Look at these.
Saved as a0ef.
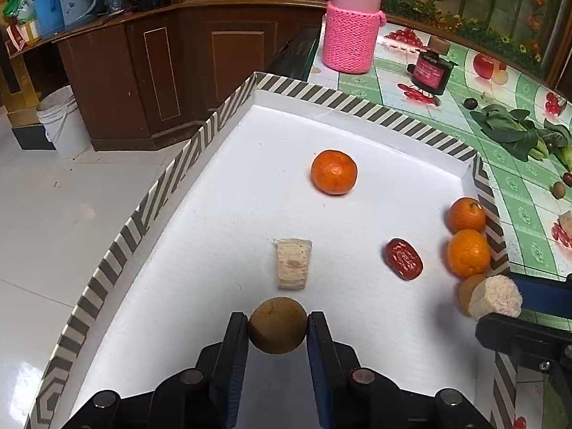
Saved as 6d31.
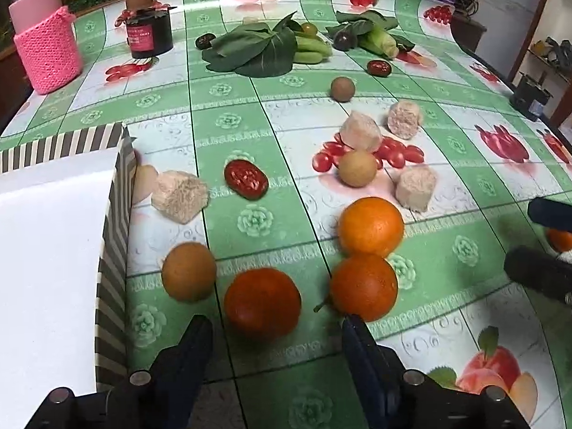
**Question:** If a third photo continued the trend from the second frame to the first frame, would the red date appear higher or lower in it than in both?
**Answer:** lower

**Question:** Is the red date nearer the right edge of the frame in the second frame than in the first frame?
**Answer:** no

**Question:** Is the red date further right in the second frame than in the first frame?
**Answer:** no

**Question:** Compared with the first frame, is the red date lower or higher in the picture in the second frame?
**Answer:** higher

